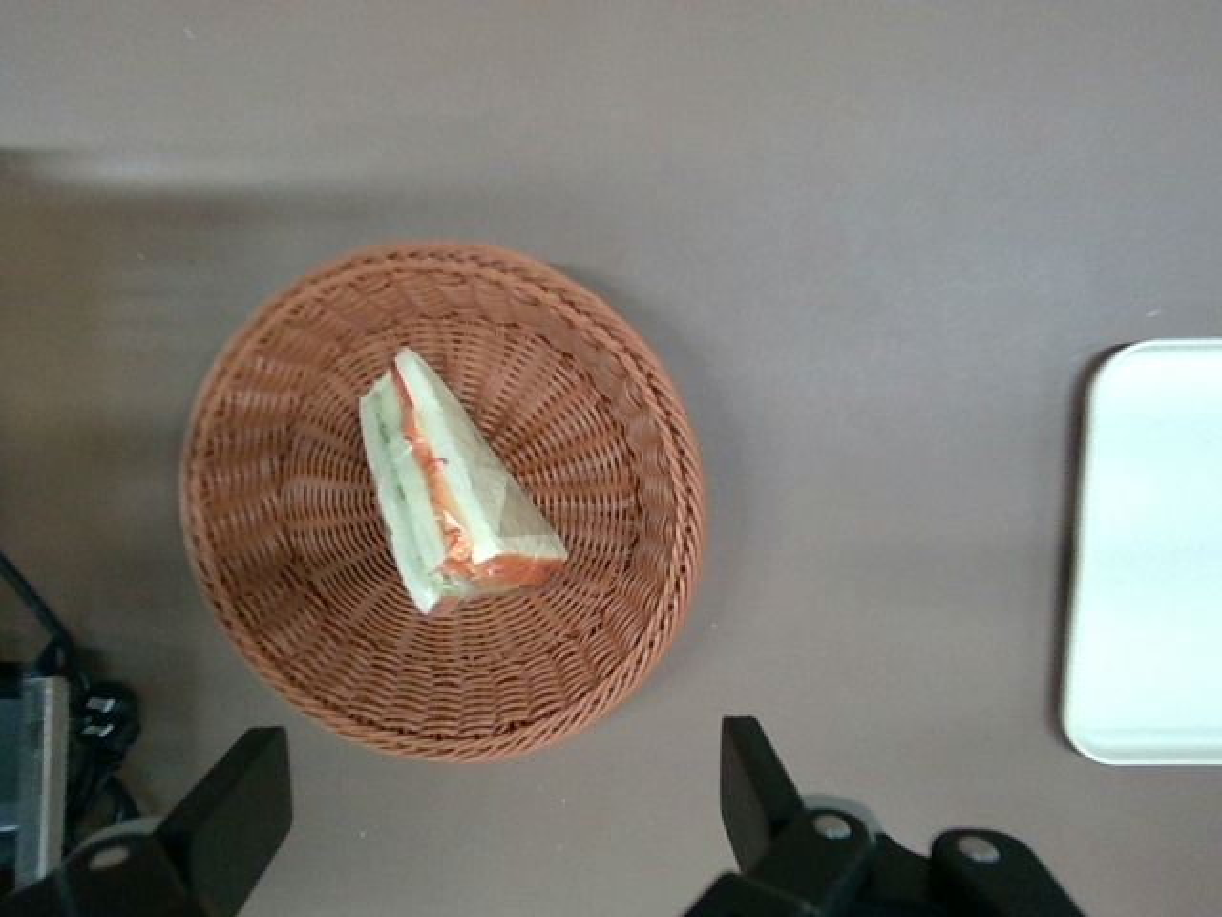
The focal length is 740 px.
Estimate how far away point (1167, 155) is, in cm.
42.1
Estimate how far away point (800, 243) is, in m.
0.434
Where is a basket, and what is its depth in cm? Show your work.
Location: (268, 572)
Opposite edges: (256, 312), (633, 689)
Size in pixels = sqrt((633 - 256)**2 + (689 - 312)**2) = 533 px
Physical size ~ 29.0 cm
Distance = focal length * physical size / size in pixels = 740 * 29.0 / 533 = 40.3 cm
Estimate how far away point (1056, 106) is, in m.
0.418
